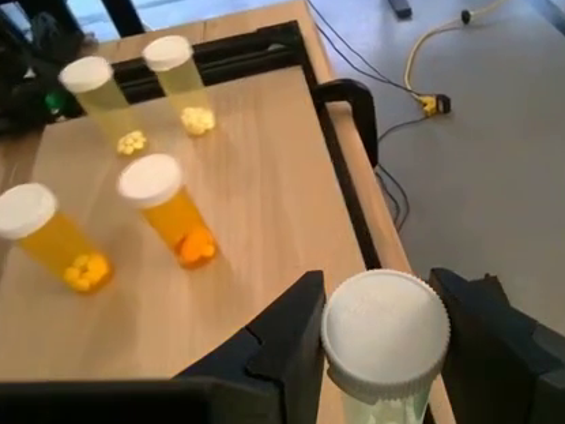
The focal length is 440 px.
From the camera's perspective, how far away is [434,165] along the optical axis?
5.053 ft

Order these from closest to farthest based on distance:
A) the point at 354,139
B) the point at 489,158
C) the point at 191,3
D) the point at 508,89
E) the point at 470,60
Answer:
the point at 354,139, the point at 489,158, the point at 508,89, the point at 470,60, the point at 191,3

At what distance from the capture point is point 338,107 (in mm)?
516

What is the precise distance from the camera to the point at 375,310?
0.300ft

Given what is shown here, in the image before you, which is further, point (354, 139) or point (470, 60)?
point (470, 60)

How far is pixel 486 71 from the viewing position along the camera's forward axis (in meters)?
1.798

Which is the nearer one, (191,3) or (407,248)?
(407,248)

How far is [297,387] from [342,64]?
2098mm

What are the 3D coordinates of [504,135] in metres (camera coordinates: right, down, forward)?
(0.835, -0.287, 1.557)

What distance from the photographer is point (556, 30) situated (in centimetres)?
188.1

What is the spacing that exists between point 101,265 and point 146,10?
2895 mm

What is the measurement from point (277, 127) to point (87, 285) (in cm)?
14.8

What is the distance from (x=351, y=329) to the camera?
0.292ft

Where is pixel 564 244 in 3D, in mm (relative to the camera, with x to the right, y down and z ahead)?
(862, 101, 1241)

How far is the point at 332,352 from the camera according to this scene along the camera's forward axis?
0.087 m

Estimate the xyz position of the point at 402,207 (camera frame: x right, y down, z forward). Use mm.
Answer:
(410, -14, 1457)

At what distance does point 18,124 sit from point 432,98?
1.469 m

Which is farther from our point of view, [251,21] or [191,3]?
[191,3]

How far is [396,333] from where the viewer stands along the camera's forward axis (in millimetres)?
87

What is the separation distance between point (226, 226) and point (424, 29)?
2159 mm

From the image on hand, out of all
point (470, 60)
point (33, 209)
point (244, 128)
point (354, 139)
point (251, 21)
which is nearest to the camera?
point (33, 209)

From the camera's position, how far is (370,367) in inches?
3.30

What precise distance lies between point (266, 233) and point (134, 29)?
1.402m
